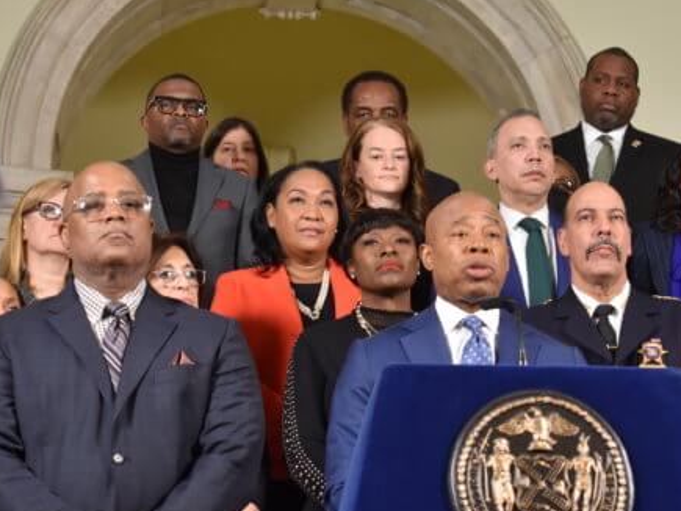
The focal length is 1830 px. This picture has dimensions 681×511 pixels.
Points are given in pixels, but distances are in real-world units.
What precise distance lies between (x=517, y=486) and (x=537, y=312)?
6.94 ft

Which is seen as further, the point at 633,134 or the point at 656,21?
the point at 656,21

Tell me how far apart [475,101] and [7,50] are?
4853 mm

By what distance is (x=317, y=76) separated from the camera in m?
13.7

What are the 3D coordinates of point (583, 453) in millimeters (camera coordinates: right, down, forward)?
(365, 298, 2745)

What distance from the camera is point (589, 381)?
2.80 m

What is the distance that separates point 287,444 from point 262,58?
9488 mm

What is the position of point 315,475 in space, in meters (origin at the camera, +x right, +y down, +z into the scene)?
(-0.06, 0.52, 4.33)

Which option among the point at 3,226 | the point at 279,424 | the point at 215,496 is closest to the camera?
the point at 215,496

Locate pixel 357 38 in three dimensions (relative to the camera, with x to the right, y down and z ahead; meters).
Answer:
(0.13, -1.61, 13.65)

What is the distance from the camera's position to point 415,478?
8.96 feet

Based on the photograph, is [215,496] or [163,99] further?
[163,99]

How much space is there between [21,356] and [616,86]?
11.7 ft

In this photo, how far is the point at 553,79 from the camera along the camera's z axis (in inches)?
386

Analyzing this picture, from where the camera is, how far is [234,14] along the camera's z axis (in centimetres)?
1361

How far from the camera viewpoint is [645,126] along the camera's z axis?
31.5 ft

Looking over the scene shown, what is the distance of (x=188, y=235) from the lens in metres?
5.72

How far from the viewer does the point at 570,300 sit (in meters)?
4.86

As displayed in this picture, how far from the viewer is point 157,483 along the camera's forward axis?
12.9ft

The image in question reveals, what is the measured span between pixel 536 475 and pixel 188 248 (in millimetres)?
2773

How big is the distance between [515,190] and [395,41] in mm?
8114

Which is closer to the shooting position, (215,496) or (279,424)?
(215,496)

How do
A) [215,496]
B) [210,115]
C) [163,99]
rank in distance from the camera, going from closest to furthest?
[215,496] → [163,99] → [210,115]
